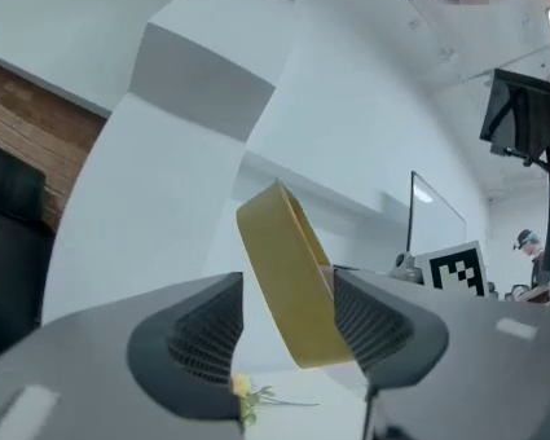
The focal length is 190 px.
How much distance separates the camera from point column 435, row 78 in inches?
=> 49.5 in
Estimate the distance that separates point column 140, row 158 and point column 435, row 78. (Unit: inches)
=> 97.6 in
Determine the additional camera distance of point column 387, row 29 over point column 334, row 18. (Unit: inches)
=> 6.4 in
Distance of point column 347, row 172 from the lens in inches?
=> 32.5 in
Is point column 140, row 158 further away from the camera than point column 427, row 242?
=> Nope
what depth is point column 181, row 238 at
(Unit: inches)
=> 20.1 in
